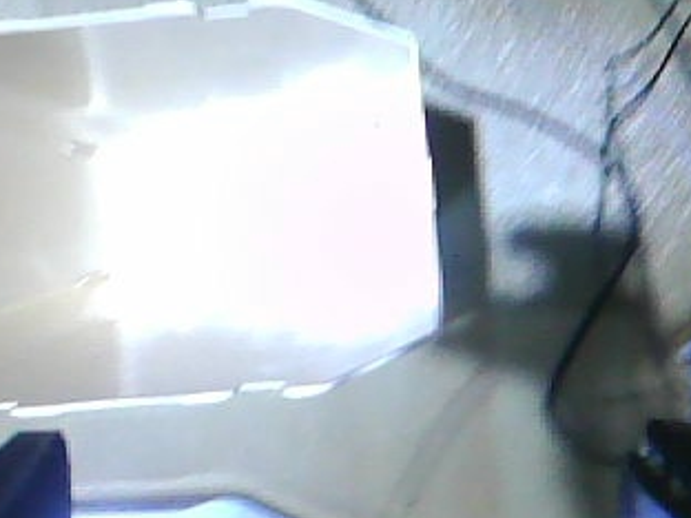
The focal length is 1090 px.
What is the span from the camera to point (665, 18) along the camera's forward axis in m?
0.987

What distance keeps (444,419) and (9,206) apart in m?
0.440

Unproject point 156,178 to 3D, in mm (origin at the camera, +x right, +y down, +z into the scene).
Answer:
(-143, -62, 834)

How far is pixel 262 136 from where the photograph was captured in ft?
2.678

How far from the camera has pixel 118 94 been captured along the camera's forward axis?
26.41 inches

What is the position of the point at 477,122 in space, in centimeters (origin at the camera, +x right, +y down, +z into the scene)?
(11.9, -12.3, 97.9)

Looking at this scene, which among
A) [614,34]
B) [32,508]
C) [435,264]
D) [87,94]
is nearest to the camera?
[32,508]

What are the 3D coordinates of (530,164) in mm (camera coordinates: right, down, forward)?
(167, -85, 980)

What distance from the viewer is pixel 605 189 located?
98.2 cm

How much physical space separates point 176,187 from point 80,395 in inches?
11.74

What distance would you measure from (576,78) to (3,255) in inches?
20.63

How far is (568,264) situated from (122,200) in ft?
1.320

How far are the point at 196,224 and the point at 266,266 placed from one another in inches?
2.80

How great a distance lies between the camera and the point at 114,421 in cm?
96.3

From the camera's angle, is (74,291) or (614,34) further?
(614,34)

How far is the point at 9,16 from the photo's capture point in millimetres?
970

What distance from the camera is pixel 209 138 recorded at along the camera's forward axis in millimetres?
807

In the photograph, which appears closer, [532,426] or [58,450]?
[58,450]

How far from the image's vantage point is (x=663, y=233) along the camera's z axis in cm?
98.7

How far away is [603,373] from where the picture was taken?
98.7 centimetres

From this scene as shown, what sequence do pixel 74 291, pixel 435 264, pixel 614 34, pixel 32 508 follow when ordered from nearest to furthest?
1. pixel 32 508
2. pixel 435 264
3. pixel 74 291
4. pixel 614 34

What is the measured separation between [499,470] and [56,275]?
1.424 feet

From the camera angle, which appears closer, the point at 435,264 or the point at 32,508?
the point at 32,508
